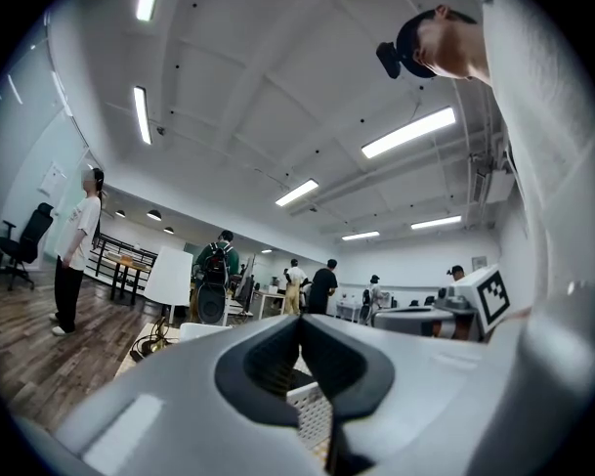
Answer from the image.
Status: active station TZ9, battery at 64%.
Where along the depth axis is point (224, 142), counting from the camera (cm)? Roughly is fine. Leave out the unit. 269
Along the viewing direction, how far away is the lamp @ (170, 277) (cm)? Roughly is fine. Leave out the unit. 35
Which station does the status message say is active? TZ9
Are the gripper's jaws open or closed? Closed, or very nearly so.
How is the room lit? By bright white ceiling lights.
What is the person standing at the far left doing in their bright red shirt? The shirt is white, not red; they're just standing.
